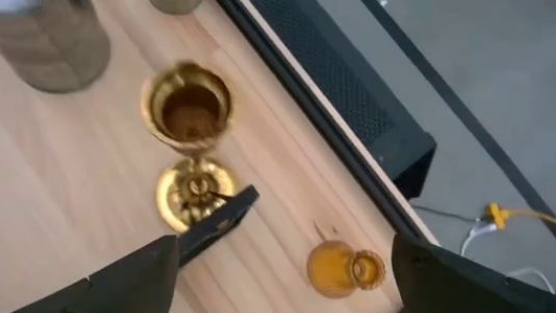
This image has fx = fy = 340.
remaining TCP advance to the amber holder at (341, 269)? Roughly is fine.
21 centimeters from the fingertips.

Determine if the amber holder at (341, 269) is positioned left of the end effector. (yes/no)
no

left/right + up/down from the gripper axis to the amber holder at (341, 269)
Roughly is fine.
Move the gripper 8 centimeters right and 15 centimeters down.

